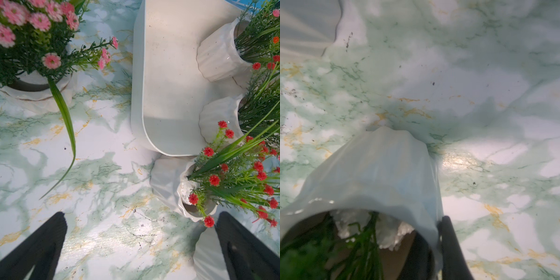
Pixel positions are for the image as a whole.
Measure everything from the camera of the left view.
Q1. What's the end-effector-frame vertical offset between the gripper's line and the cream-white storage box at (169, 73)? (Unit: centimeters)
A1. up by 4.6 centimetres

Q2. Give the horizontal offset in the image from the fingertips to the red-flowered pot at (170, 186). (Unit: centimeters)
A2. right by 4.6 centimetres

Q3. What distance along the pointing axis separates the jaws from the red-flowered pot at (170, 186)? (Unit: centimeters)
A3. 10.5 centimetres

Q4. Robot, how far forward along the gripper's axis is the cream-white storage box at (169, 73) from your fingertips? (Unit: centimeters)
A4. 26.2 centimetres

Q5. For alignment with the cream-white storage box at (169, 73), is a left correction of the hand required? Answer yes or no.
A5. no

